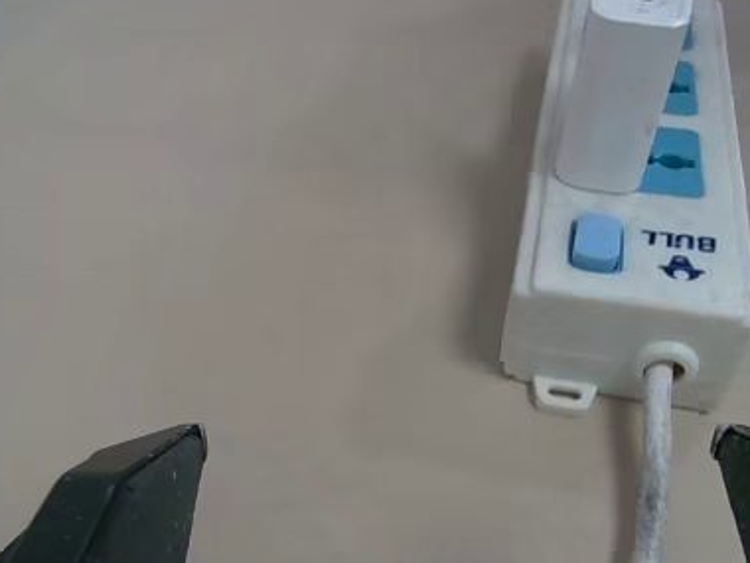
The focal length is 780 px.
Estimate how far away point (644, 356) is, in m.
0.171
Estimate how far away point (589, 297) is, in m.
0.165
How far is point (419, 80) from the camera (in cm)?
25.4
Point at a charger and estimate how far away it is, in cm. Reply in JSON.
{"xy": [624, 76], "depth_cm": 16.4}
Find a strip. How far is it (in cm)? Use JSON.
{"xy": [630, 216], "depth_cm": 18.0}
